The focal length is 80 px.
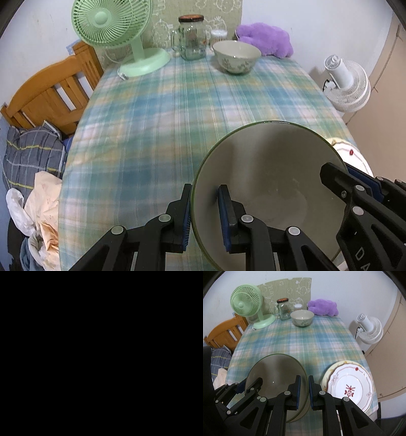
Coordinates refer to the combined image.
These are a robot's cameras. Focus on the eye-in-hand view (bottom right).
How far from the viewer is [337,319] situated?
1.530 feet

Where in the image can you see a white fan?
(369,328)

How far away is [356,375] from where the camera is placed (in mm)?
224

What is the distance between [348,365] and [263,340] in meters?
0.397

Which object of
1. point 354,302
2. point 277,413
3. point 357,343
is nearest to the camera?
point 277,413

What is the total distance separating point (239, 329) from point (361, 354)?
994 mm

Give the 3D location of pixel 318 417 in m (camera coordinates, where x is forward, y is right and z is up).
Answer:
(0.187, 0.046, -0.185)

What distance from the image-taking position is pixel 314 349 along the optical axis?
32.6 cm

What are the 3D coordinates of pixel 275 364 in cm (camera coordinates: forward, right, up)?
(15.1, -5.7, -1.4)

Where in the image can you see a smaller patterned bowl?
(302,318)

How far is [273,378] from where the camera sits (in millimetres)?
155

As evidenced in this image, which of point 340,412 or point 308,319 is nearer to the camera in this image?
point 340,412

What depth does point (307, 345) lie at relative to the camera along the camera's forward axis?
1.106 feet

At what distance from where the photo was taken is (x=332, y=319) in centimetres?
46.5

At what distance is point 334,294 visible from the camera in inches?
16.21

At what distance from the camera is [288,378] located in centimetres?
15.1

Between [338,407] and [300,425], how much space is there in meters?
0.197

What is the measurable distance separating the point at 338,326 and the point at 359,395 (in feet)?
1.293

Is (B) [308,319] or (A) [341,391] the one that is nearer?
(A) [341,391]
